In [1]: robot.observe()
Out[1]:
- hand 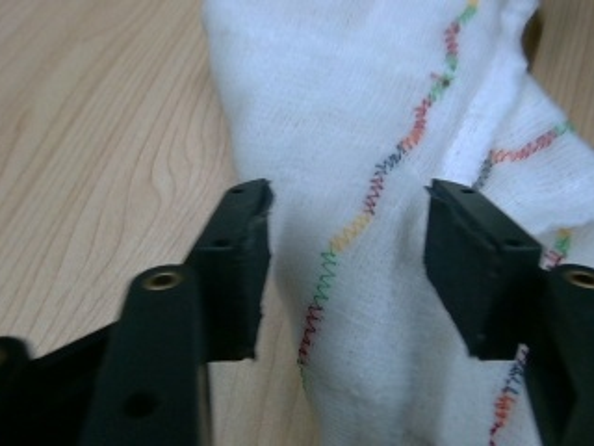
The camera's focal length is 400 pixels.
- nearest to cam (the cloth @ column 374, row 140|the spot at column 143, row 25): The cloth @ column 374, row 140
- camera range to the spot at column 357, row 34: 5.2 inches
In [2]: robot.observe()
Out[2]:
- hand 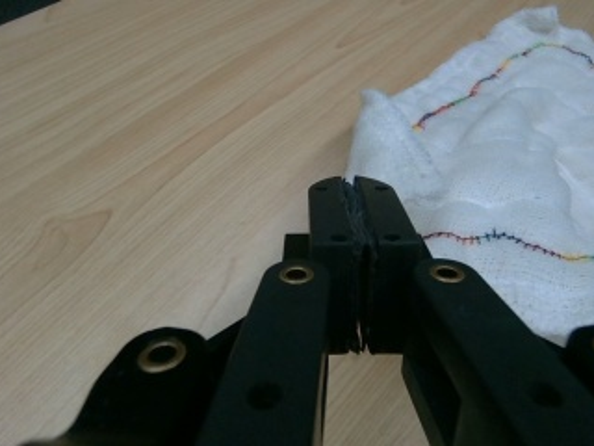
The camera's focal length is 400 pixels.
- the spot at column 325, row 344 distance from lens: 2.6 inches
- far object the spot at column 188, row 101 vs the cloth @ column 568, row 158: The spot at column 188, row 101
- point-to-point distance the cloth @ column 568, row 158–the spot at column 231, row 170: 6.8 inches
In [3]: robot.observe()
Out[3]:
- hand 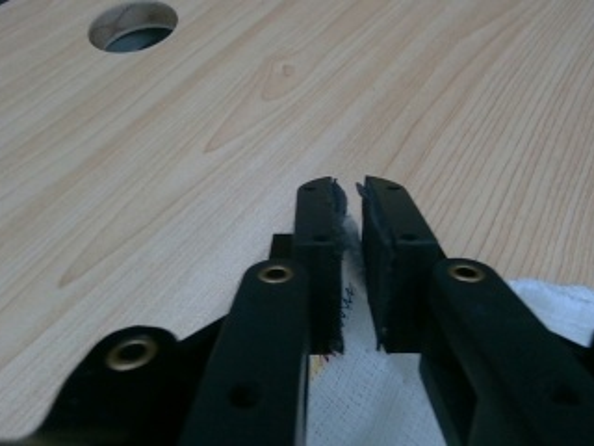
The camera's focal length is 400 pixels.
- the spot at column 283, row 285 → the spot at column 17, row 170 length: 6.4 inches
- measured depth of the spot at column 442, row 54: 8.0 inches
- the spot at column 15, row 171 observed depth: 7.1 inches
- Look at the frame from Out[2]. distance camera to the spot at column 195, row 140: 8.5 inches
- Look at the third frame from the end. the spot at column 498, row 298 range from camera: 2.8 inches
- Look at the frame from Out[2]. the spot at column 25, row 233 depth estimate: 7.3 inches
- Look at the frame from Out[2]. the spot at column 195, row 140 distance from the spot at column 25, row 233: 3.5 inches
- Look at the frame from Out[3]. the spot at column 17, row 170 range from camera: 7.1 inches
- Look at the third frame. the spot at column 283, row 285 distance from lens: 2.9 inches
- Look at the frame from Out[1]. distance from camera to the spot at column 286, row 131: 4.7 inches
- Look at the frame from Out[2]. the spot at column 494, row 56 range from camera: 9.5 inches
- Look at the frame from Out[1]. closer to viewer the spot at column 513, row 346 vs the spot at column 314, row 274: The spot at column 513, row 346
